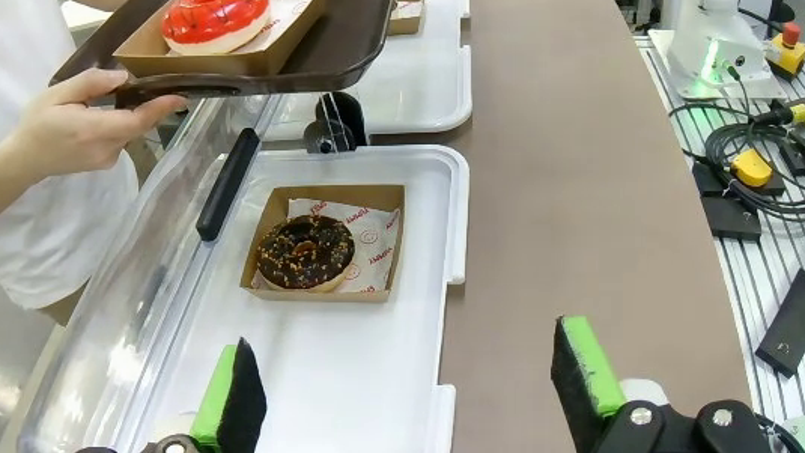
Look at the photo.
Where, left or right, would the red donut located at <223, 14> be in a top-bottom flipped copy of the picture?
=> left
Splitting the image down the middle, would the left piece hold more or less of the red donut located at <223, 14> than the right piece?
=> more
